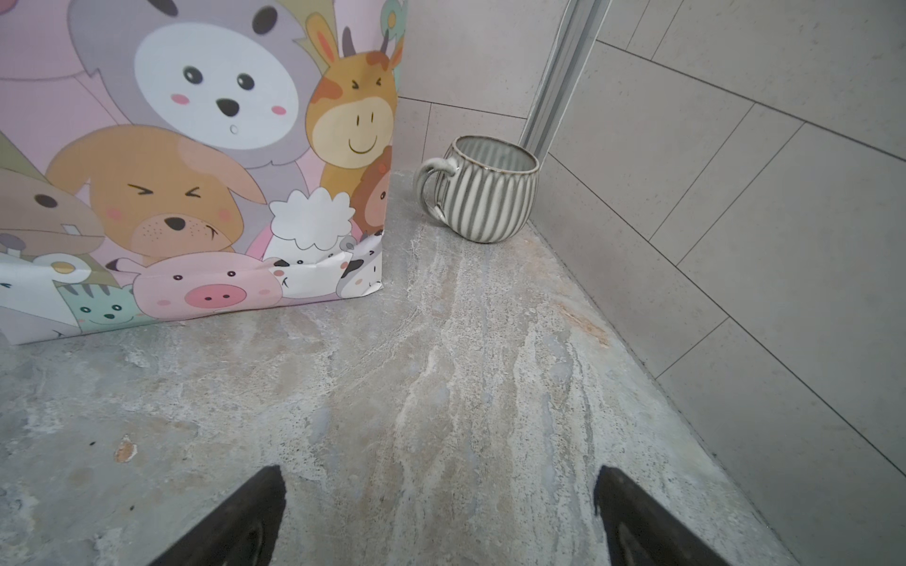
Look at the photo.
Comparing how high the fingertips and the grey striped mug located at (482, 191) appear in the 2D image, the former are lower.
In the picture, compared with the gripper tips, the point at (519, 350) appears higher.
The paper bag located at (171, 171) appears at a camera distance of 137 mm.
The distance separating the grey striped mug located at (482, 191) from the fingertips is 241 mm.
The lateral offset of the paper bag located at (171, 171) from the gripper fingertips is 112 mm left.
